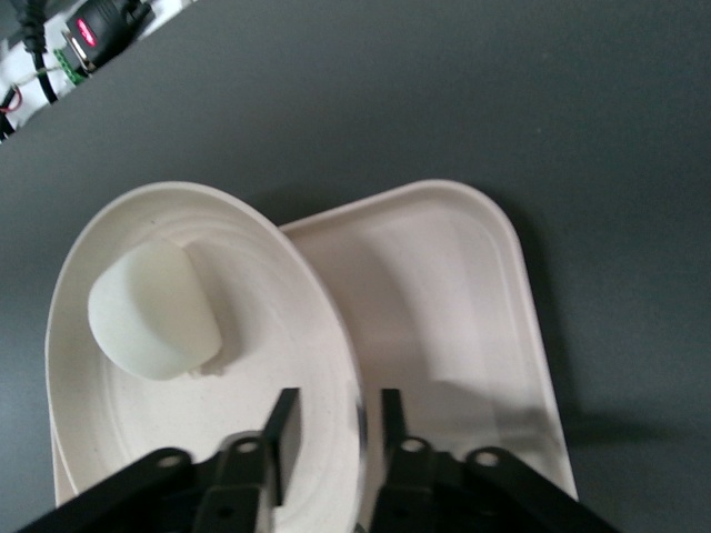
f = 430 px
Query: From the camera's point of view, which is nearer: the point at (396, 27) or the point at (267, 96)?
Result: The point at (396, 27).
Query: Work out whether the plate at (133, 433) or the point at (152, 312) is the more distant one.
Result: The plate.
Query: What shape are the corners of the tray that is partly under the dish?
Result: The tray's corners are rounded.
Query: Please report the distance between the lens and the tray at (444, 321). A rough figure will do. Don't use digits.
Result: One hundred seventy-seven millimetres.
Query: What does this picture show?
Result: A black two-fingered gripper is above a round off-white dish holding a smooth white object, with the dish overlapping a pale rectangular tray on a dark grey surface.
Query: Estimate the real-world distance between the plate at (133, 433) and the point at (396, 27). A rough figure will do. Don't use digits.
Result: Two hundred fifty-five millimetres.
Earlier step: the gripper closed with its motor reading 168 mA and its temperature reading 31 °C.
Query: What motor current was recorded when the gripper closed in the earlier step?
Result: The motor current recorded was 168 mA.
